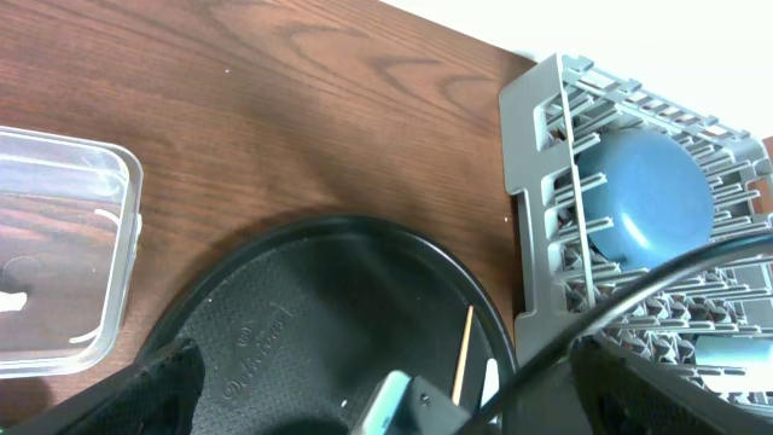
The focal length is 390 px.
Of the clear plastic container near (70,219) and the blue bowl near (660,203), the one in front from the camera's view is the clear plastic container.
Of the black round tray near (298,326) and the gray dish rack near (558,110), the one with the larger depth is the gray dish rack.
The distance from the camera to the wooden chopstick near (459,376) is forty centimetres.
